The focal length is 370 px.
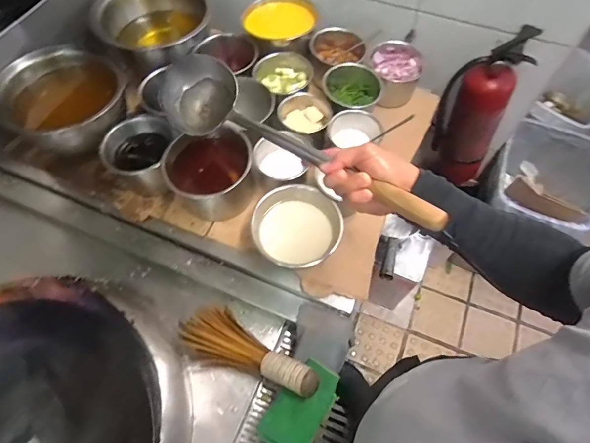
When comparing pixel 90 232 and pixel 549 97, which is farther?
pixel 549 97

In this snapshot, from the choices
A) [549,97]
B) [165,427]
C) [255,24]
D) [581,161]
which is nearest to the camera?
[165,427]

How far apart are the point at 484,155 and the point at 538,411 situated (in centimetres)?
114.7

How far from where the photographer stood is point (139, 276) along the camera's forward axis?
2.677 feet

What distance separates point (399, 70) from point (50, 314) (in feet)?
2.915

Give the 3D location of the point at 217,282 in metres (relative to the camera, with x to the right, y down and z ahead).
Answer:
(-0.160, 0.126, 0.761)

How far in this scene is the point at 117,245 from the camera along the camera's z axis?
0.805m

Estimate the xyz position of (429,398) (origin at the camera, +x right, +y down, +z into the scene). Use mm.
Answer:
(155, 203, 423)

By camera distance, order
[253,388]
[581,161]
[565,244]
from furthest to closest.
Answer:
1. [581,161]
2. [253,388]
3. [565,244]

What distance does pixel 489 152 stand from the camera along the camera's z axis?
1.233 meters

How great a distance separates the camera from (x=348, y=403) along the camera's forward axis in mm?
1350

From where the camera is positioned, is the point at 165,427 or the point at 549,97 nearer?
the point at 165,427

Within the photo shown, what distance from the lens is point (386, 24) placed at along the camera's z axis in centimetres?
104.5

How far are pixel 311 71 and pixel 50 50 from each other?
0.575 metres

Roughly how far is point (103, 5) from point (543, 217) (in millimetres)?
1289

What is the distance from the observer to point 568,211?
1024 millimetres

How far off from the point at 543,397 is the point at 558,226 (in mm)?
995

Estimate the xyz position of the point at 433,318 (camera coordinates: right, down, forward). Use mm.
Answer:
(554, 388, 1474)

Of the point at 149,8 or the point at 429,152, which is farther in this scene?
the point at 429,152

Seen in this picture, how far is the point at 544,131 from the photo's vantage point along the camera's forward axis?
118.9 cm

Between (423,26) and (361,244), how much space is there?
68.2cm

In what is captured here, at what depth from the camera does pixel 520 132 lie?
1150mm

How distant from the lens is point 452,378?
42.2 centimetres
